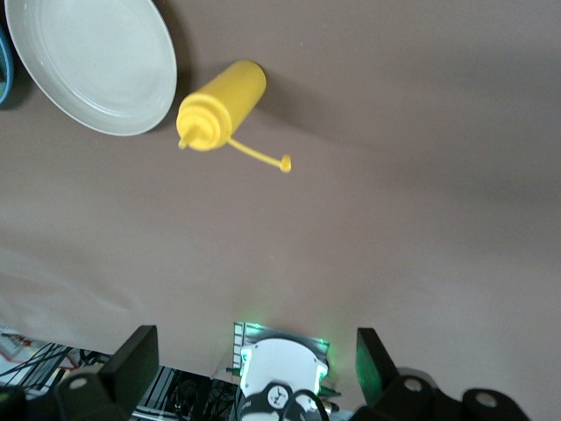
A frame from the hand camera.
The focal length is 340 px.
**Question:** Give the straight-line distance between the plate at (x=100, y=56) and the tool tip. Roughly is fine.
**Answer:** 40 cm

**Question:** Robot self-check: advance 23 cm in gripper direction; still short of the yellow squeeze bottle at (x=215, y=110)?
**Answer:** No

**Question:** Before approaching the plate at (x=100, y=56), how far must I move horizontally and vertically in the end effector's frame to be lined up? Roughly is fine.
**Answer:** Left 21 cm; up 22 cm

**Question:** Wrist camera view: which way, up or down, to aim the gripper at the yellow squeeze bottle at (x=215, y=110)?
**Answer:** Up

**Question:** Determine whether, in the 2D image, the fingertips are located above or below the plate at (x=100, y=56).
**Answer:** Below

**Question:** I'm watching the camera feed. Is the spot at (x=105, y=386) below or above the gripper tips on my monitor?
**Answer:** Below

